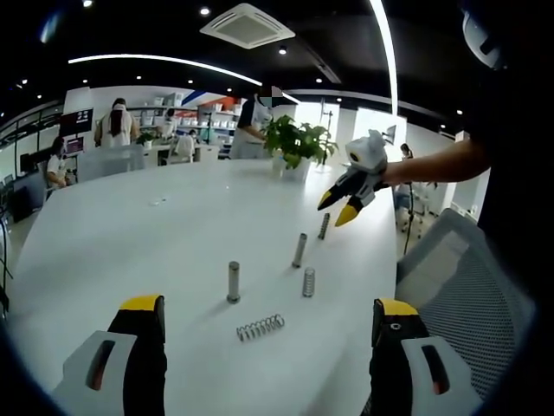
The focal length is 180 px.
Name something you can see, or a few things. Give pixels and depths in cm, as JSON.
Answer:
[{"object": "potted plant", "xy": [299, 143], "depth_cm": 83.2}]

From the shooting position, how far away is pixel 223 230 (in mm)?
366

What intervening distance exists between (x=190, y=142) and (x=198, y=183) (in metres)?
2.291

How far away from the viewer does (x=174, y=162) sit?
248.4 cm

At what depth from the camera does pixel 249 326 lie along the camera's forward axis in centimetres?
17.4

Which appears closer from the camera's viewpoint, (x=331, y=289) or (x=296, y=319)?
(x=296, y=319)

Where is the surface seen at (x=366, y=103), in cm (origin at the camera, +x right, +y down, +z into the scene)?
(269.0, -325.4, 408.1)

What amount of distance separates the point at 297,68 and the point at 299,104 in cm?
176.7

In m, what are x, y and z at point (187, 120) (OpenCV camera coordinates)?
(-2.345, -2.599, 4.084)

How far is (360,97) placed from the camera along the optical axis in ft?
13.033

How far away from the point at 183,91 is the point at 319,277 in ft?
18.811

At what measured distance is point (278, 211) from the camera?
498mm

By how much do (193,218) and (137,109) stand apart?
517.5 centimetres

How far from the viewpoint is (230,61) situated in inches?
131.83

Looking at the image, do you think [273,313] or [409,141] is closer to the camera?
[273,313]

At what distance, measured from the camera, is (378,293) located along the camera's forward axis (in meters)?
0.238

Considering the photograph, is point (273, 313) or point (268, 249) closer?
point (273, 313)

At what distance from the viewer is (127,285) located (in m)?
0.179
